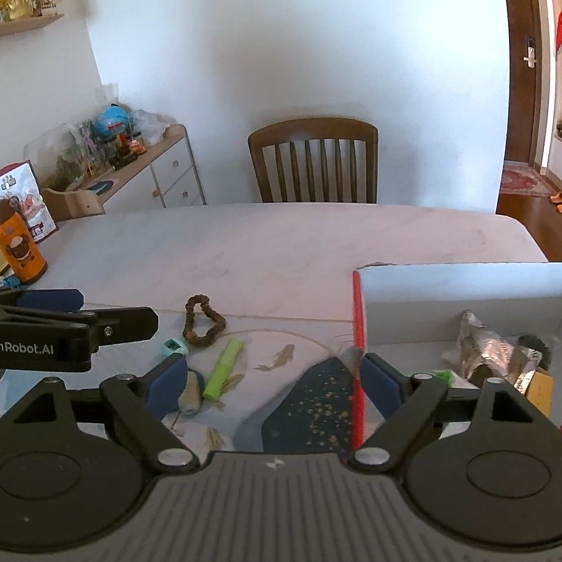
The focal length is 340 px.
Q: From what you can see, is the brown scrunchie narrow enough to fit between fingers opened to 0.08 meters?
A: yes
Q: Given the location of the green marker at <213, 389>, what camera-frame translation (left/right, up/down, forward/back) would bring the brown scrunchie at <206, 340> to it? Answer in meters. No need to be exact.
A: right: 0.02, then down: 0.04, then back: 0.06
